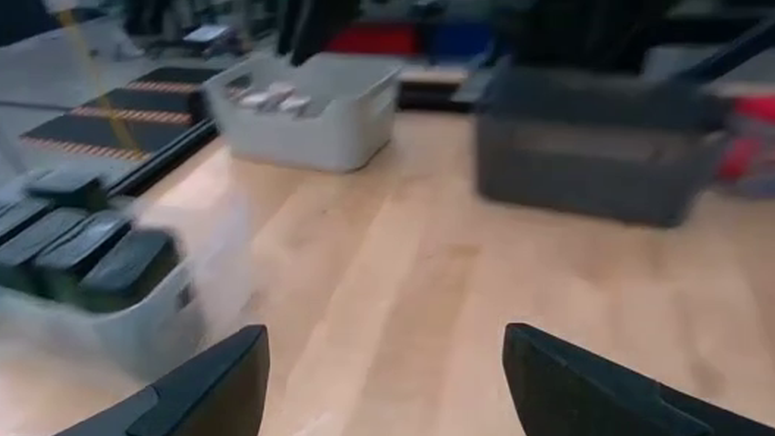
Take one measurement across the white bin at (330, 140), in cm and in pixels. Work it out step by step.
Real size ≈ 20.6 cm
Opposite edges: (209, 103), (393, 117)
Size in pixels = √((393 - 209)² + (117 - 103)²) = 185 px
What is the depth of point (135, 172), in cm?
52.1
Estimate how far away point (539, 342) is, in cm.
9.0
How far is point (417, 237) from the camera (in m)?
0.409
